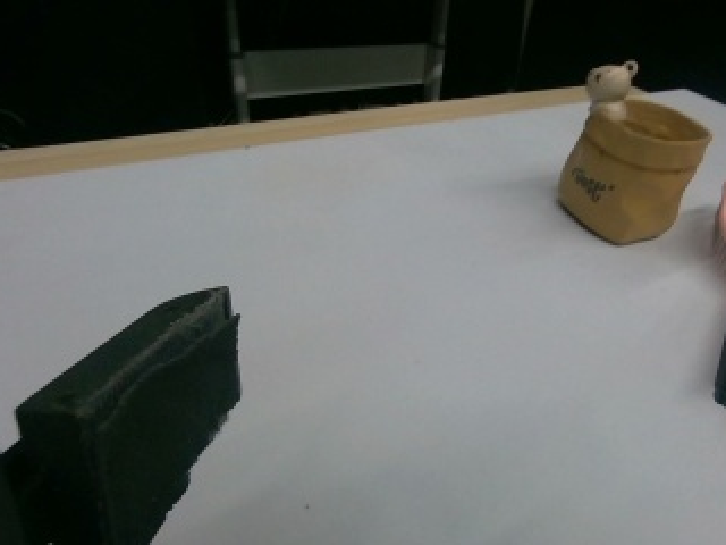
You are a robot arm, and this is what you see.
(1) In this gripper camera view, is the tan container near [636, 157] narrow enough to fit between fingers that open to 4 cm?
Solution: no
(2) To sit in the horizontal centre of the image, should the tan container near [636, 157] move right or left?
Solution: left
